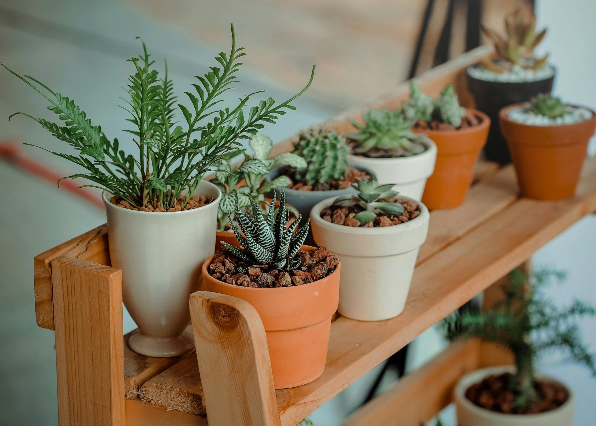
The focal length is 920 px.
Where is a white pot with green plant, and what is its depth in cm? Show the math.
Pixel: (160, 188)
Endpoints: (150, 354), (167, 68)
Size in the image = √((167 - 150)² + (354 - 68)²) = 287 px
Real size ≈ 21.0 cm
Depth = focal length · real size / size in the image = 920 · 21.0 / 287 = 67.3 cm
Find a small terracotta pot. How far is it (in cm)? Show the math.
Pixel: (290, 323)
Endpoints: (211, 257), (323, 368)
Size in the image = √((323 - 211)² + (368 - 257)²) = 158 px
Real size ≈ 11.1 cm
Depth = focal length · real size / size in the image = 920 · 11.1 / 158 = 64.6 cm
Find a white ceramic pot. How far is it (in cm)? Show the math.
Pixel: (162, 269)
Endpoints: (153, 356), (201, 180)
Size in the image = √((201 - 153)² + (356 - 180)²) = 182 px
Real size ≈ 13.5 cm
Depth = focal length · real size / size in the image = 920 · 13.5 / 182 = 68.2 cm
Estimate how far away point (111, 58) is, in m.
1.12
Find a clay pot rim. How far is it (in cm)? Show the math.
Pixel: (267, 288)
Endpoints: (203, 274), (338, 274)
Size in the image = 338 - 203 = 135 px
Real size ≈ 9.7 cm
Depth = focal length · real size / size in the image = 920 · 9.7 / 135 = 66.1 cm
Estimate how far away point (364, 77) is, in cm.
136.9
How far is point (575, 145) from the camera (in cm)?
100.2
